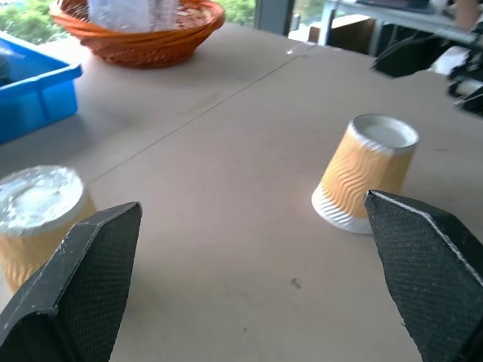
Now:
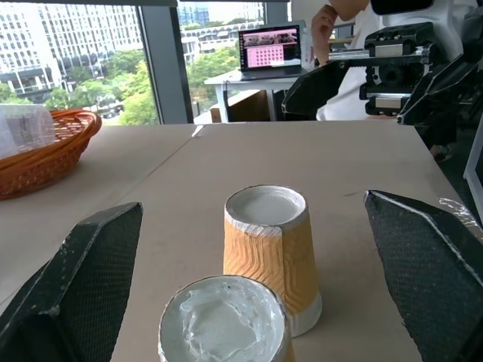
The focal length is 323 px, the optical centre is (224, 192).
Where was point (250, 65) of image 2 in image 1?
out of view
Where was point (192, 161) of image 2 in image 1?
[298, 78]
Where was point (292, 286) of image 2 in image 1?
hidden
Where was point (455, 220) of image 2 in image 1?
on the gripper
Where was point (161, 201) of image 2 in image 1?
[269, 107]
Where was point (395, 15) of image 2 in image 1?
out of view
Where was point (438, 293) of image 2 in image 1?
on the gripper
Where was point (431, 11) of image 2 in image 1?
out of view
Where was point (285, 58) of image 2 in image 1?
out of view
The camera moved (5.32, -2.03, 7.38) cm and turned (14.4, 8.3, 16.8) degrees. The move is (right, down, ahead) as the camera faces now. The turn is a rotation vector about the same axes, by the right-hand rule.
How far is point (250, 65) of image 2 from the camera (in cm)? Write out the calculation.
Same point in image 1: out of view, so can't triangulate
Depth by eye ≈ 130.1 cm
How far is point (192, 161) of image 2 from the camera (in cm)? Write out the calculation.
Same point in image 1: (298, 78)
Lens distortion: small
With the camera's turn undone = (298, 78) rotated by (-14.4, -8.3, -16.8) degrees = (226, 155)
Disparity in x = 226 - 192 = 34 px
Pixels from centre = 226 - 224 = 2 px
Depth = (focal length × move right - pixels from centre × move ahead) / disparity = (323 × 5.32 - 2 × 7.38) / 34 = (1718.36 - 14.76) / 34 = 1703.6 / 34 = 50.1 cm
